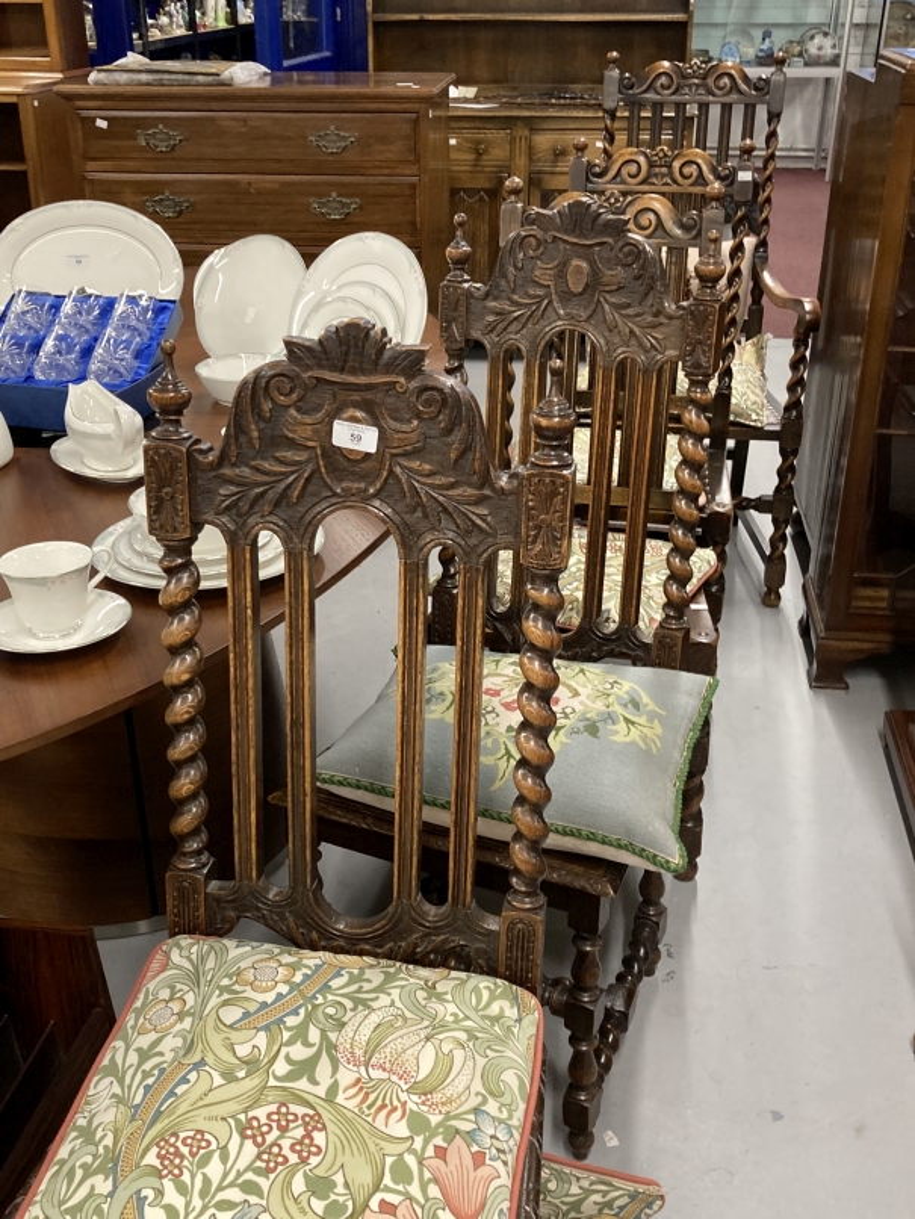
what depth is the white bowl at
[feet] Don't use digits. nine feet
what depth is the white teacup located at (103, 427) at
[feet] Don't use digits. eight feet
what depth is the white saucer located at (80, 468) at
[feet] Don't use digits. eight feet
